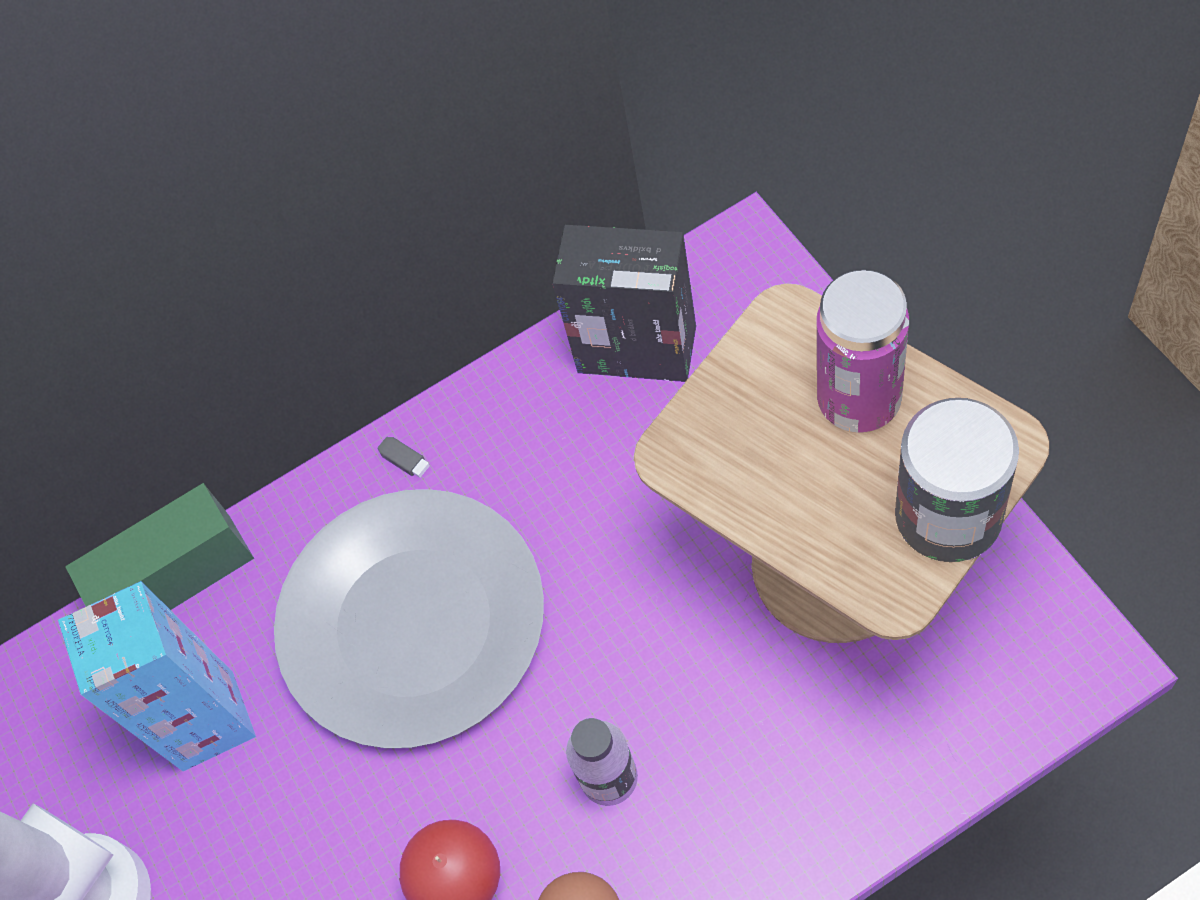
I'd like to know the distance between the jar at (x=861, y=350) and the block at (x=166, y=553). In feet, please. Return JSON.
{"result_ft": 2.1}
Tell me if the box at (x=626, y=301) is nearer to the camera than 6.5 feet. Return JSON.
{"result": true}
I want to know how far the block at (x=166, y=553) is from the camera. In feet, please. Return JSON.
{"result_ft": 4.4}
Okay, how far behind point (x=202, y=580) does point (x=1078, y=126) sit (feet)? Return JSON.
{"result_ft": 3.8}
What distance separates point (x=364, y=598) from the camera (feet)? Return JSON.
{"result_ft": 4.5}
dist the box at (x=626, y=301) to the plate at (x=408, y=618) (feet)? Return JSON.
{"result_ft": 1.1}
